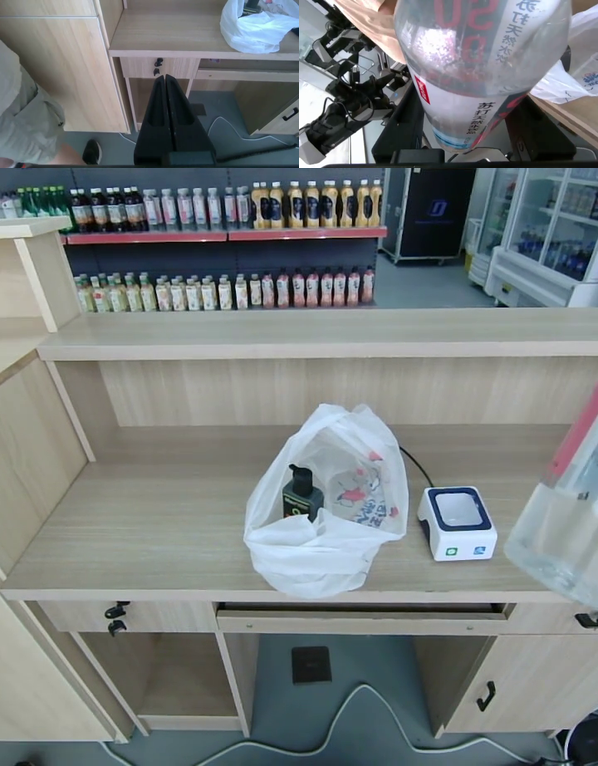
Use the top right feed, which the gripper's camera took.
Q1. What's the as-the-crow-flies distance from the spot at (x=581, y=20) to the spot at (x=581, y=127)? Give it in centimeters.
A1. Approximately 29.7 centimeters.

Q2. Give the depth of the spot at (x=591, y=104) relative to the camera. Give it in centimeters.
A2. Estimated at 41.2 centimeters.

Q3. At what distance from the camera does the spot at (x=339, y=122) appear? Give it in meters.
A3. It's roughly 0.545 meters from the lens.

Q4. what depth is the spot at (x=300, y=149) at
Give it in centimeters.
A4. I'd say 52.0 centimeters.

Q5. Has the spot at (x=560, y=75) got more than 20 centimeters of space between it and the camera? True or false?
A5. true

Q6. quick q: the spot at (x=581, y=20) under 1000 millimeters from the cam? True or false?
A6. true

